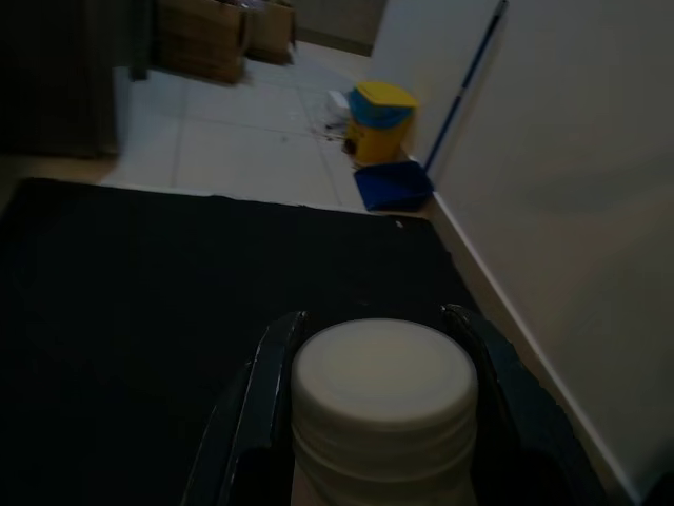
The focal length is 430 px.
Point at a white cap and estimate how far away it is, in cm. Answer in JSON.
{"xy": [384, 393], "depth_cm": 7.0}
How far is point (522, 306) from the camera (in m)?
1.08
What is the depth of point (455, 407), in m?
0.07
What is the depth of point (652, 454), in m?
0.81
